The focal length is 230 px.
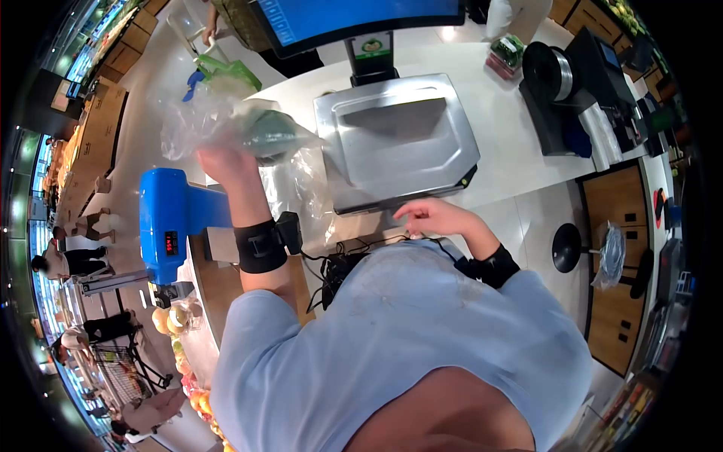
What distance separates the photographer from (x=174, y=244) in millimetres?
388

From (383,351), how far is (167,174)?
0.492 m

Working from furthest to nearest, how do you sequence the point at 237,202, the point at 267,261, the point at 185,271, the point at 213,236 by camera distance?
1. the point at 213,236
2. the point at 185,271
3. the point at 267,261
4. the point at 237,202

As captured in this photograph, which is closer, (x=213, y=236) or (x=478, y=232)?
(x=478, y=232)

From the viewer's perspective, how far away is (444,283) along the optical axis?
0.990 feet

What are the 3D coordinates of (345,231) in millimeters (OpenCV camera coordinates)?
(-8, 28, 636)

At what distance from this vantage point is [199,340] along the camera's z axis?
0.610 meters

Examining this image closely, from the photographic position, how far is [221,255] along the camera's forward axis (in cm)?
68.8

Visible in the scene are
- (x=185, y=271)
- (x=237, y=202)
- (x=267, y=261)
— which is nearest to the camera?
(x=237, y=202)

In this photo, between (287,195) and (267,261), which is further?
(287,195)

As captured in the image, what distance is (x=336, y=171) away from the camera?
1.653 feet

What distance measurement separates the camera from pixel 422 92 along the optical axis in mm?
477

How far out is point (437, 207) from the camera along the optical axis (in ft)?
1.310

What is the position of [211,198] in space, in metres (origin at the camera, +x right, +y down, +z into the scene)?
(-0.332, -0.056, 0.490)

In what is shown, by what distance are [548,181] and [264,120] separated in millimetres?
821

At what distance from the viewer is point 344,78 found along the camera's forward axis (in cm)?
60.2

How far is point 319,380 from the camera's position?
0.177 meters

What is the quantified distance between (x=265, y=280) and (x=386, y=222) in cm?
37.5

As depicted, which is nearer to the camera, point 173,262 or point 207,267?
point 173,262

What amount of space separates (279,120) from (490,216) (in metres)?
1.367

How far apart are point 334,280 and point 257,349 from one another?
0.331 metres

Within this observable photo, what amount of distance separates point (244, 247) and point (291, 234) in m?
0.082

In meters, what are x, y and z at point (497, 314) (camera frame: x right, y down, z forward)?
(0.170, 0.106, 0.209)
